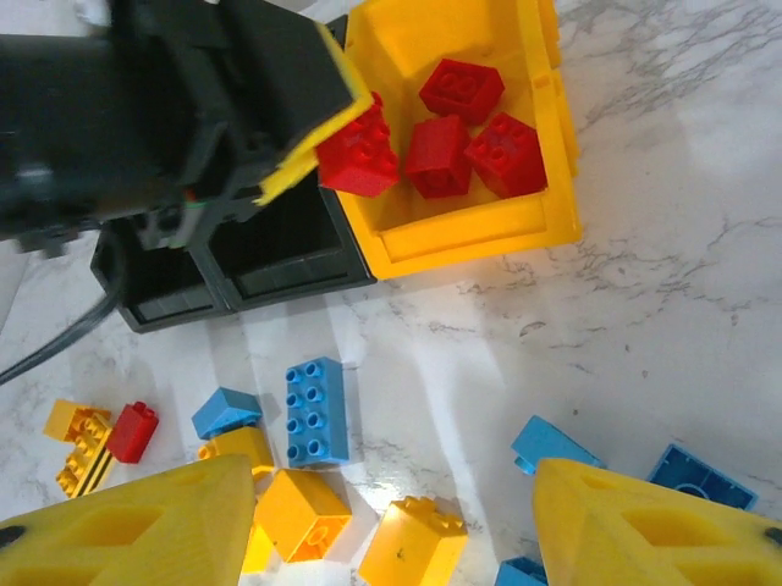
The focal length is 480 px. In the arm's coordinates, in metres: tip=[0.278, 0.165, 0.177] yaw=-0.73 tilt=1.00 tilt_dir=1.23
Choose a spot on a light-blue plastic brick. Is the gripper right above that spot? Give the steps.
Light-blue plastic brick: pixel (539, 442)
Going straight down, the gripper lands at: (577, 512)
Gap right in the image ≈ -0.005 m
Gap up in the image ≈ 0.028 m
Image right, in the arm's axes = (cos(yaw), sin(yaw)) = (cos(-0.73), sin(-0.73)) = (0.745, -0.667)
Image up, in the arm's axes = (-sin(yaw), cos(yaw)) = (0.667, 0.745)
Move = gap right × image right + gap up × image up = -0.005 × (0.745, -0.667) + 0.028 × (0.667, 0.745) = (0.015, 0.024) m
New position = tip + move = (0.278, 0.165) + (0.015, 0.024) = (0.293, 0.189) m
Distance to move = √(0.015² + 0.024²) = 0.028 m
Lined up (within 0.02 m)? 0.028 ≥ 0.02, so no
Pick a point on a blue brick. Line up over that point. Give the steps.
Blue brick: pixel (315, 393)
Going straight down, the gripper lands at: (577, 512)
Gap right in the image ≈ -0.140 m
Gap up in the image ≈ 0.069 m
Image right, in the arm's axes = (cos(yaw), sin(yaw)) = (cos(-0.73), sin(-0.73)) = (0.745, -0.667)
Image up, in the arm's axes = (-sin(yaw), cos(yaw)) = (0.667, 0.745)
Move = gap right × image right + gap up × image up = -0.140 × (0.745, -0.667) + 0.069 × (0.667, 0.745) = (-0.058, 0.145) m
New position = tip + move = (0.278, 0.165) + (-0.058, 0.145) = (0.220, 0.310) m
Distance to move = √((-0.058)² + 0.145²) = 0.156 m
Lined up before the move (within 0.02 m)? 0.156 ≥ 0.02, so no
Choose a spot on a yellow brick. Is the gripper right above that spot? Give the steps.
Yellow brick: pixel (417, 546)
Going straight down, the gripper lands at: (577, 512)
Gap right in the image ≈ -0.067 m
Gap up in the image ≈ -0.014 m
Image right, in the arm's axes = (cos(yaw), sin(yaw)) = (cos(-0.73), sin(-0.73)) = (0.745, -0.667)
Image up, in the arm's axes = (-sin(yaw), cos(yaw)) = (0.667, 0.745)
Move = gap right × image right + gap up × image up = -0.067 × (0.745, -0.667) + (-0.014) × (0.667, 0.745) = (-0.059, 0.034) m
New position = tip + move = (0.278, 0.165) + (-0.059, 0.034) = (0.219, 0.199) m
Distance to move = √((-0.059)² + 0.034²) = 0.068 m
Lined up (within 0.02 m)? 0.068 ≥ 0.02, so no
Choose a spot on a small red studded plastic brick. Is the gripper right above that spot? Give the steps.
Small red studded plastic brick: pixel (466, 90)
Going straight down, the gripper lands at: (577, 512)
Gap right in the image ≈ -0.024 m
Gap up in the image ≈ 0.261 m
Image right, in the arm's axes = (cos(yaw), sin(yaw)) = (cos(-0.73), sin(-0.73)) = (0.745, -0.667)
Image up, in the arm's axes = (-sin(yaw), cos(yaw)) = (0.667, 0.745)
Move = gap right × image right + gap up × image up = -0.024 × (0.745, -0.667) + 0.261 × (0.667, 0.745) = (0.156, 0.210) m
New position = tip + move = (0.278, 0.165) + (0.156, 0.210) = (0.434, 0.375) m
Distance to move = √(0.156² + 0.210²) = 0.262 m
Lined up (within 0.02 m)? 0.262 ≥ 0.02, so no
